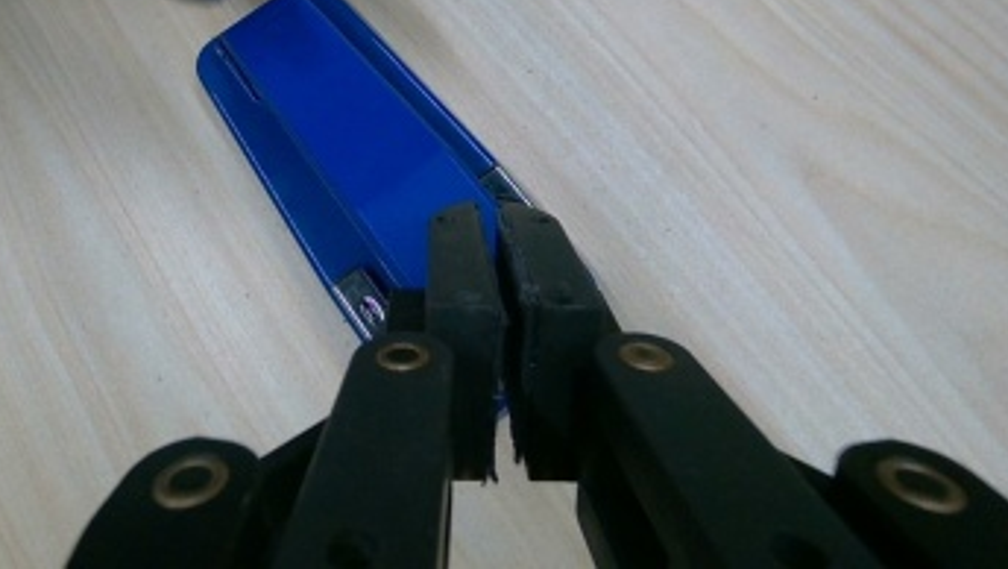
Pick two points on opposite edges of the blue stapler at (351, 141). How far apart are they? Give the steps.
Real size: about 5.2 cm
Opposite edges: (277, 202), (423, 85)
Apparent size = sqrt((423 - 277)^2 + (202 - 85)^2) = 187 px
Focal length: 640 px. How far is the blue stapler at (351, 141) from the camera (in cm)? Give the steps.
Distance from the camera = focal length * real size / apparent size = 640 * 5.2 / 187 = 17.8 cm
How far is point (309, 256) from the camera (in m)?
0.169
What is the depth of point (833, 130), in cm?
17.6
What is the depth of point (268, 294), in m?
0.175
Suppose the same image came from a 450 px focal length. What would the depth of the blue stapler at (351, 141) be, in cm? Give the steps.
Distance from the camera = focal length * real size / apparent size = 450 * 5.2 / 187 = 12.5 cm
